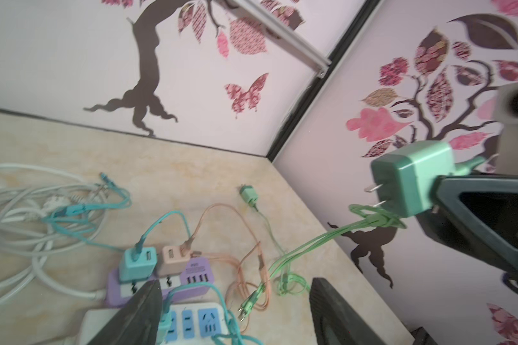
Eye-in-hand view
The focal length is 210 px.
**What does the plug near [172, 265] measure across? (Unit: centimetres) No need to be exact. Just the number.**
4

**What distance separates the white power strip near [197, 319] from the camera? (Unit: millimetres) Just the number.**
308

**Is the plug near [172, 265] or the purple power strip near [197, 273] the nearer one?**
plug

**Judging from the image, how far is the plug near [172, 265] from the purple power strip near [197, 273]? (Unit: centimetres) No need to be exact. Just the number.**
7

